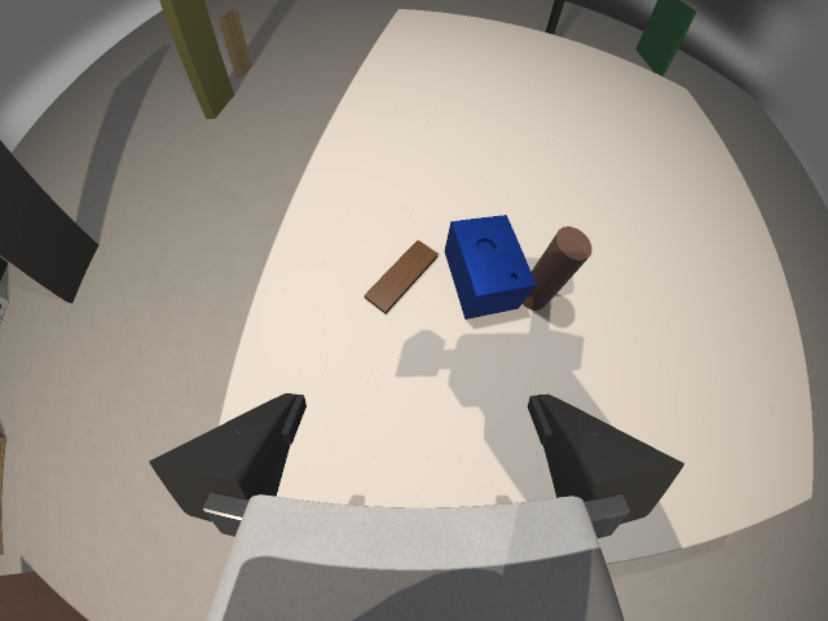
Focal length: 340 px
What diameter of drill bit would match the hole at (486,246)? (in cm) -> around 1.5 cm
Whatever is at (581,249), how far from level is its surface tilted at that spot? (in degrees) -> around 0°
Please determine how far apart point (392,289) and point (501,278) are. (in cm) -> around 8.6 cm
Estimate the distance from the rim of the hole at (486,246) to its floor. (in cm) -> around 0.5 cm
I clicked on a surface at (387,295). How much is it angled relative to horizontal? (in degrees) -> around 1°
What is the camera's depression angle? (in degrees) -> around 67°
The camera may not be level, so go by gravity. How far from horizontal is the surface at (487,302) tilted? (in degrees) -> around 90°
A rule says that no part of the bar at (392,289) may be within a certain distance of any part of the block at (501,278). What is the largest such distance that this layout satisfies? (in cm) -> around 0.7 cm
